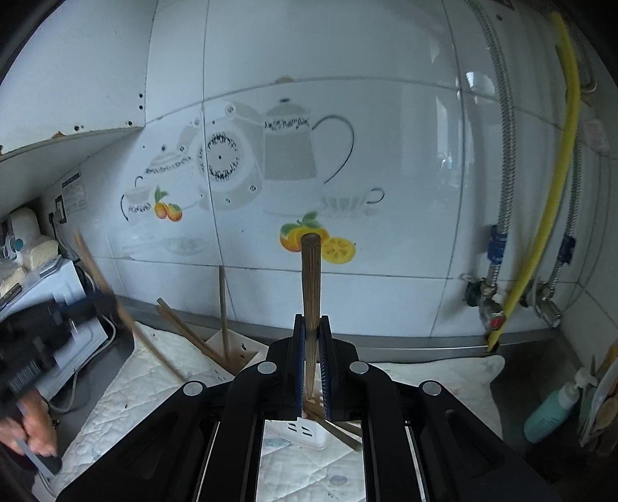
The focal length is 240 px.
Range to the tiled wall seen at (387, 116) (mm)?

About 221 mm.

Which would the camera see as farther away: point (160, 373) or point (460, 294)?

Point (160, 373).

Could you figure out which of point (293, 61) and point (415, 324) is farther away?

Point (415, 324).

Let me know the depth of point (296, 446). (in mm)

About 283 mm.

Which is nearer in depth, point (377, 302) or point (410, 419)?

Point (410, 419).

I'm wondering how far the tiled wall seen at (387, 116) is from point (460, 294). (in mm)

About 260 mm.

